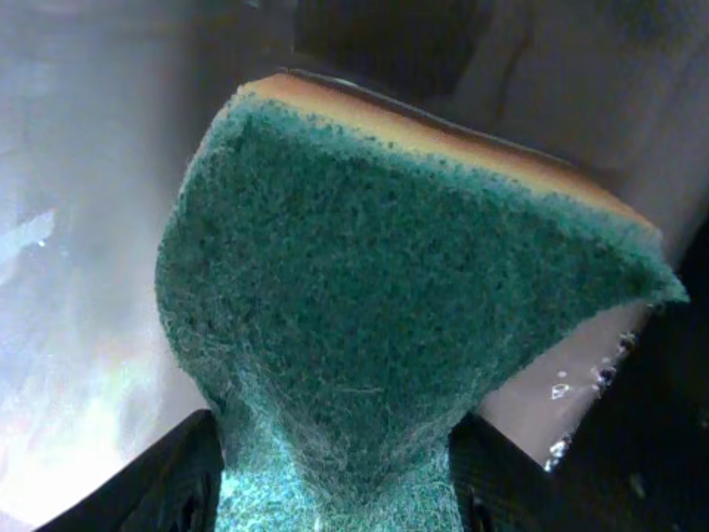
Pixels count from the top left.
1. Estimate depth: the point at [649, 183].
Estimated at 9.0 centimeters.
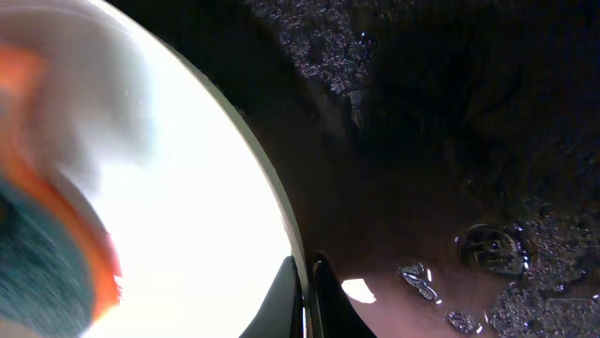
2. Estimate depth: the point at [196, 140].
Estimated at 9.6 centimeters.
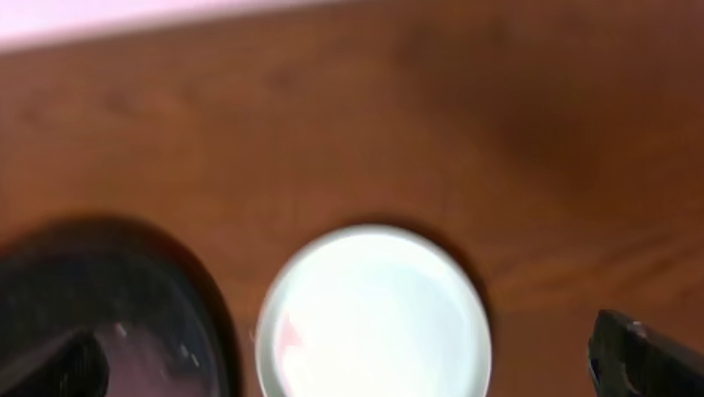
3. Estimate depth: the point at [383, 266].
Estimated at 43.9 centimeters.
